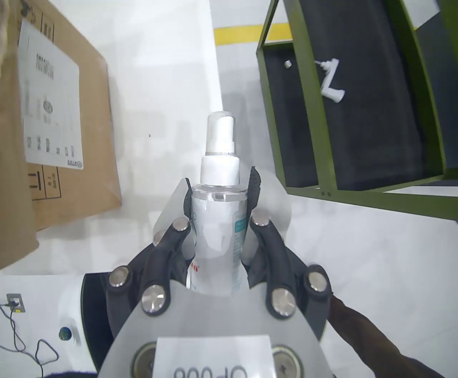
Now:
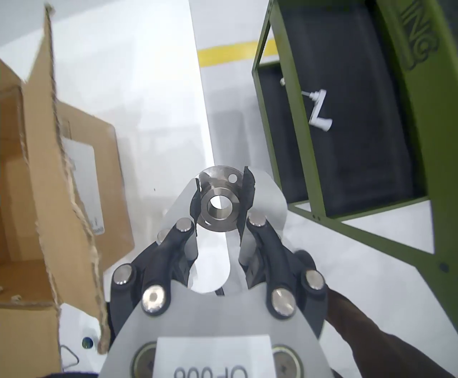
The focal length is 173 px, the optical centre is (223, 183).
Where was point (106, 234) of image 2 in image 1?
[84, 173]
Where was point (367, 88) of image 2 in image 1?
[378, 63]
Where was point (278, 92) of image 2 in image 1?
[283, 75]
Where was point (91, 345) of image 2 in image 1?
[69, 337]
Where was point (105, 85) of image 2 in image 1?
[100, 18]
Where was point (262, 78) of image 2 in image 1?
[266, 58]
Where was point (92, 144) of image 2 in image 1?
[78, 64]
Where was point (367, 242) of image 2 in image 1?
[394, 205]
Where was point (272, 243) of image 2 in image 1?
on the gripper
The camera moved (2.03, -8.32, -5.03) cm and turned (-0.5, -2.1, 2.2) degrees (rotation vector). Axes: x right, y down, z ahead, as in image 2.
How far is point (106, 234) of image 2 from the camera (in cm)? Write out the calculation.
Match in image 1: (84, 173)
Lens distortion: small
Without the rotation = (84, 173) rotated by (0.5, 2.1, -2.2) degrees = (94, 177)
Parallax in y = 177 - 234 = -57 px
Pixels from centre = 177 - 183 = -6 px
Depth = (focal length · move down - pixels from centre · move ahead) / parallax = (173 · (-8.32) - (-6) · (-5.03)) / (-57) = (-1439.36 - 30.18) / (-57) = -1469.54 / (-57) = 25.8 cm
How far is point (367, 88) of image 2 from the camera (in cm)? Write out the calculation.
Match in image 1: (378, 63)
Lens distortion: too large to triangulate
Depth ≈ 47.5 cm
